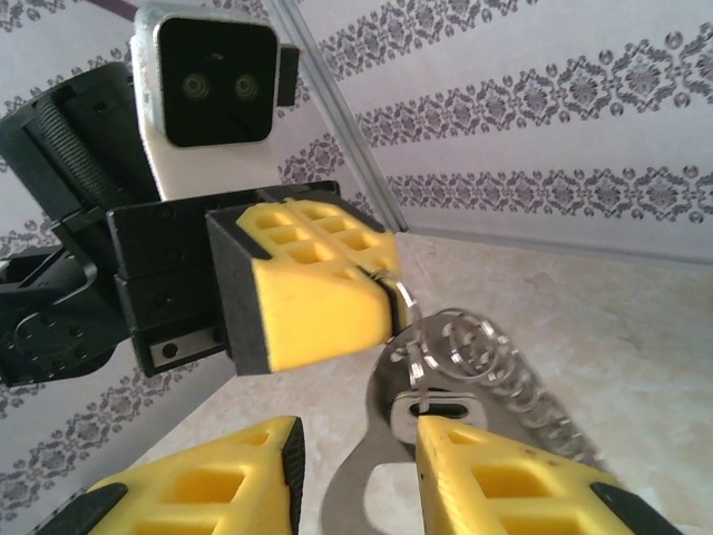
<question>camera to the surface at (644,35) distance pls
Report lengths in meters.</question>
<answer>approx. 0.401 m</answer>
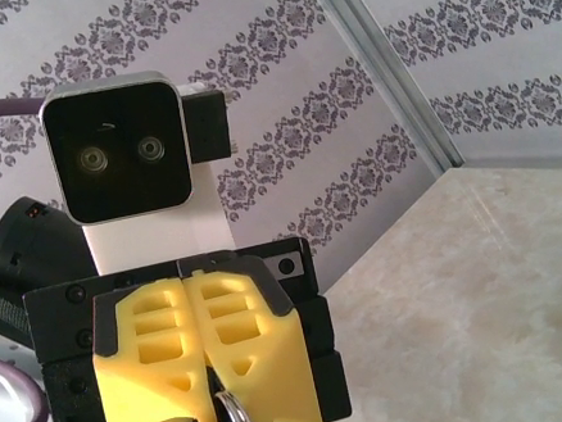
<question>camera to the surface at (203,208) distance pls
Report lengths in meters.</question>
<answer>approx. 0.179 m</answer>
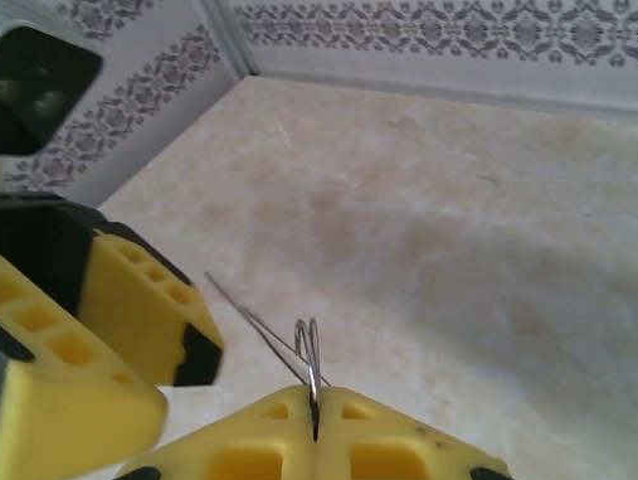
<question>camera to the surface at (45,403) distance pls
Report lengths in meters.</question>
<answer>approx. 0.106 m</answer>
